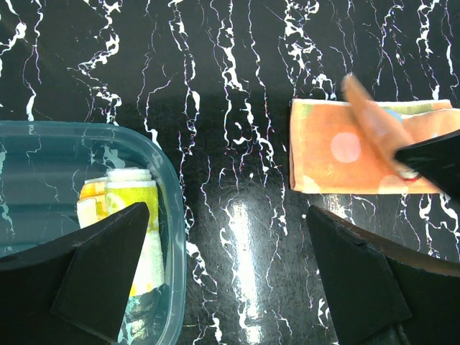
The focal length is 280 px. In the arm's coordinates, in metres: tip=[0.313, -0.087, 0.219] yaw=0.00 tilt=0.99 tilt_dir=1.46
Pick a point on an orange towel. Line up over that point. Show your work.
Orange towel: pixel (333, 159)
Spot straight below the gripper: (200, 209)
Offset right in the image ≈ 0.178 m
Offset up in the image ≈ 0.070 m
Image right, in the arm's axes = (cos(yaw), sin(yaw)) = (cos(0.00), sin(0.00)) = (1.000, 0.000)
Image up, in the arm's axes = (-sin(yaw), cos(yaw)) = (0.000, 1.000)
Move = offset right × image right + offset up × image up = 0.178 × (1.000, 0.000) + 0.070 × (0.000, 1.000) = (0.178, 0.070) m
Goal = tip + move = (0.313, -0.087) + (0.178, 0.070) = (0.491, -0.017) m
Length of the move = √(0.178² + 0.070²) = 0.191 m
Lined up already (within 0.02 m)? 0.191 ≥ 0.02, so no
